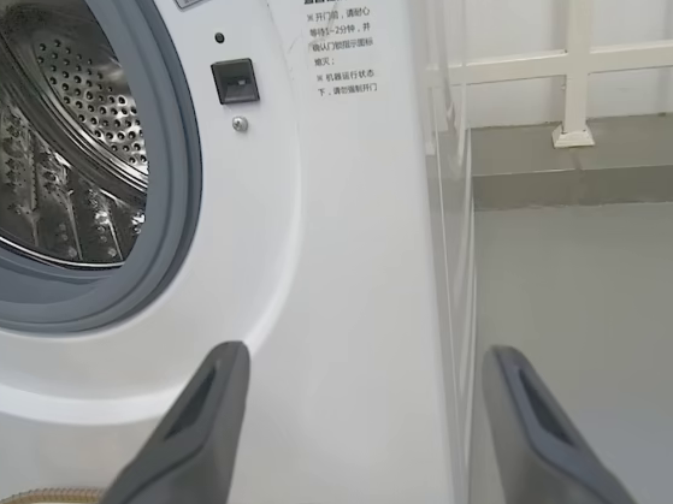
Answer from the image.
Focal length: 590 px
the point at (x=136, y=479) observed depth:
0.070 metres
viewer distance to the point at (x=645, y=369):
0.710 metres
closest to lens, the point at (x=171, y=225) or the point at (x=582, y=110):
the point at (x=171, y=225)
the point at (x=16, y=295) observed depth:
0.450 metres
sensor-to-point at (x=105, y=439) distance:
0.472 metres
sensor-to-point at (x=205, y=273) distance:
0.380 metres
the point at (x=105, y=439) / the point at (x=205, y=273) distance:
0.192 metres
